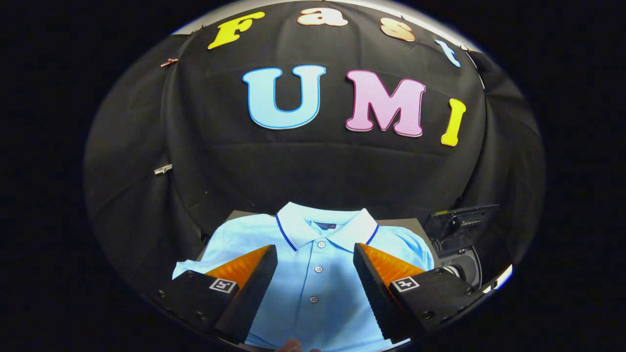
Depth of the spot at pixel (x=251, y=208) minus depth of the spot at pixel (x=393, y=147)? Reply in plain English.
17.2 cm more distance.
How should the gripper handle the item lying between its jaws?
It should grasp the fabric gently by an edge and move it slowly to avoid creasing it or straining the buttons.
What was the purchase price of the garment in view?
The photo cannot show that.
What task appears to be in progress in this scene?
Possibly handling or folding a garment.
